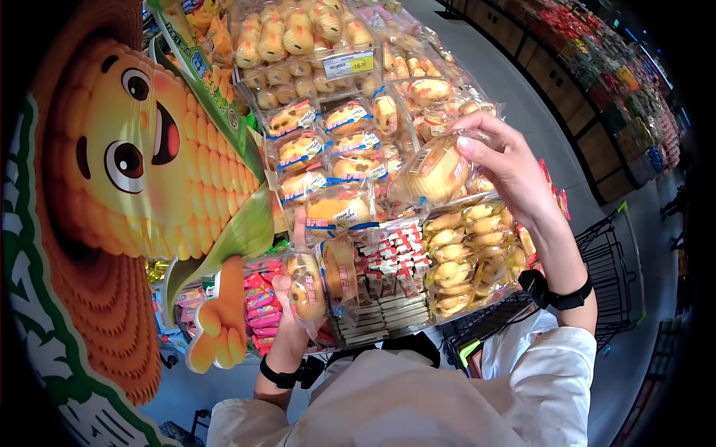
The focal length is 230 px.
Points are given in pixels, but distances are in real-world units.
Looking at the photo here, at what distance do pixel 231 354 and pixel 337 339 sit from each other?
402 mm

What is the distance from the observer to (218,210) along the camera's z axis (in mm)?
183

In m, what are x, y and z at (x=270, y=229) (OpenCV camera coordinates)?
(-0.112, 0.007, 0.302)

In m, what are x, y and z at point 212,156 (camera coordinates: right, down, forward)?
(-0.134, -0.066, 0.184)

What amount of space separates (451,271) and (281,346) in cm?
33.6

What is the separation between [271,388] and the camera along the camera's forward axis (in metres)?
0.282

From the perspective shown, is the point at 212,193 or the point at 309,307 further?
the point at 309,307

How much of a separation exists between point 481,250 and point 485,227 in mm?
52

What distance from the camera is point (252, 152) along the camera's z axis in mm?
298

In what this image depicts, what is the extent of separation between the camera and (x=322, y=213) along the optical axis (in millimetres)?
247

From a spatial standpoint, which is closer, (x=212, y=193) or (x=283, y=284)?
(x=212, y=193)

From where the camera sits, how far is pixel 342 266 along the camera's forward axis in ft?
0.744

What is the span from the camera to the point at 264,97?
32.8cm

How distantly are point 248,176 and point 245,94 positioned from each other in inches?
6.30

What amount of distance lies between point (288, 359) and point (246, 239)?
0.203 meters

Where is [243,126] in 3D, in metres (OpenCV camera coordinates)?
(-0.150, -0.136, 0.271)

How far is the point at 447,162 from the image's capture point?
167 millimetres

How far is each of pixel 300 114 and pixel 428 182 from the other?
0.247 metres

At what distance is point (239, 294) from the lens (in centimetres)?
18.1

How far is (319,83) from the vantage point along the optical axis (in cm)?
33.5
